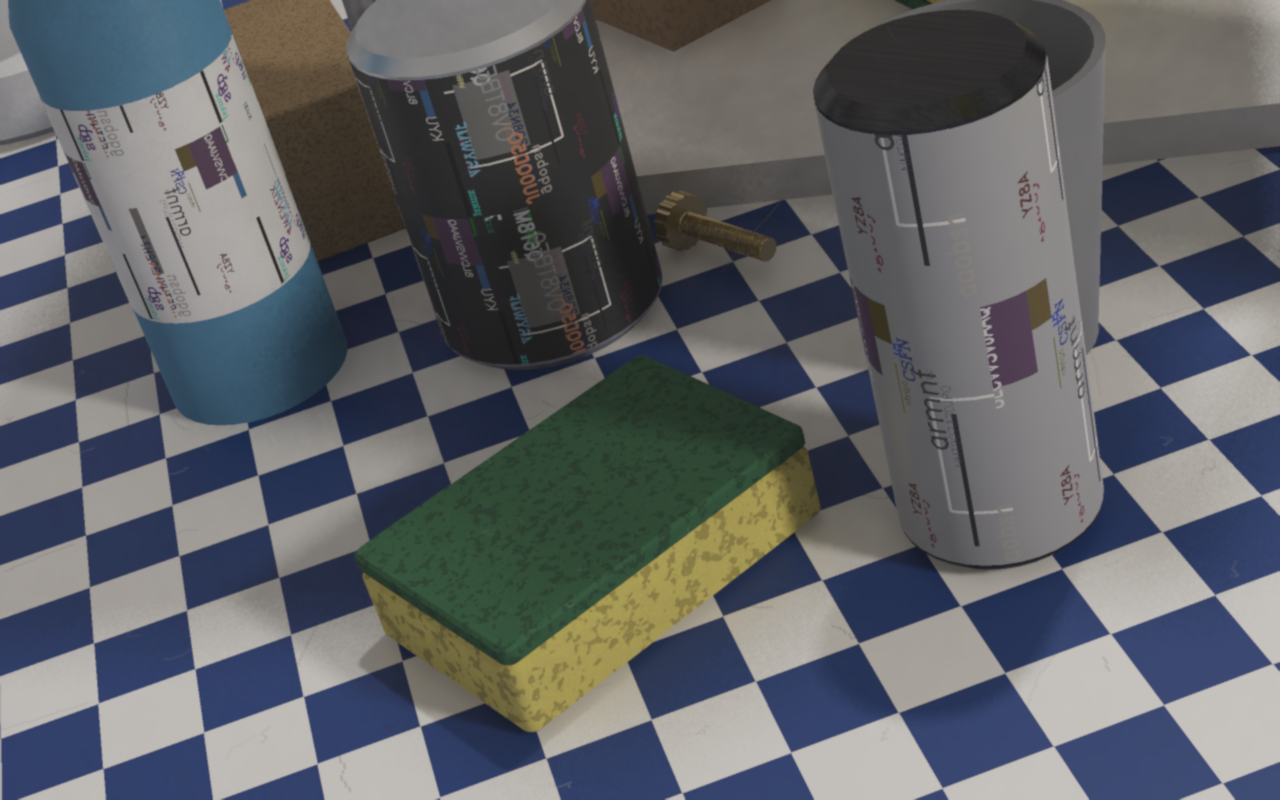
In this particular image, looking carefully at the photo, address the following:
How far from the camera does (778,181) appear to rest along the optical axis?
27.60 inches

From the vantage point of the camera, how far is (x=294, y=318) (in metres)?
0.66

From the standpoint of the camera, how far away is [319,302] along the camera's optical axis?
0.67 meters

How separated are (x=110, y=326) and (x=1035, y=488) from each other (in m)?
0.37

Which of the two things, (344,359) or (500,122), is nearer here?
(500,122)

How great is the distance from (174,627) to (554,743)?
0.13 metres

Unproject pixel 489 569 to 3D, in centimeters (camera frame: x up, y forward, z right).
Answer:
(-4.3, 52.9, -3.8)

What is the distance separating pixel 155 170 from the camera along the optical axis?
2.022 ft

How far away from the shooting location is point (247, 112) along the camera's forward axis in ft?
2.07

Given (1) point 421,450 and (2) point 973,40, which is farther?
(1) point 421,450

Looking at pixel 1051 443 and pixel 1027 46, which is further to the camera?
pixel 1051 443

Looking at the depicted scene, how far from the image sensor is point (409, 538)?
54.7 cm

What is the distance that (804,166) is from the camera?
2.283ft

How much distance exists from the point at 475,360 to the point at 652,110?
0.455 ft

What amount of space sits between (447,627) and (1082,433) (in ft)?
0.54

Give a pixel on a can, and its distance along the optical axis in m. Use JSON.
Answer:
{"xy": [964, 283], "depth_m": 0.476}

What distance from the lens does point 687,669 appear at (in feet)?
1.73

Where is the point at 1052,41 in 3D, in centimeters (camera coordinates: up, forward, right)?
(9.9, 57.9, 11.4)
